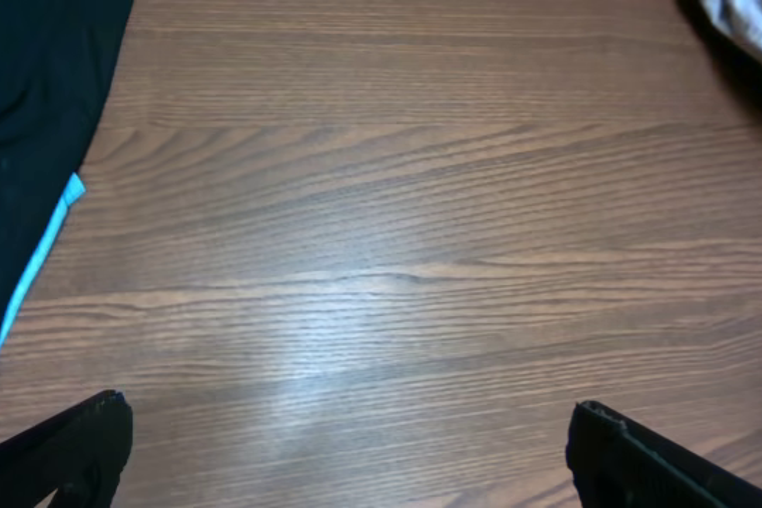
tool tip to the black cloth at pixel 7,61, in tool frame
No need to be exact. -> 25 cm left, then 5 cm up, then 28 cm forward
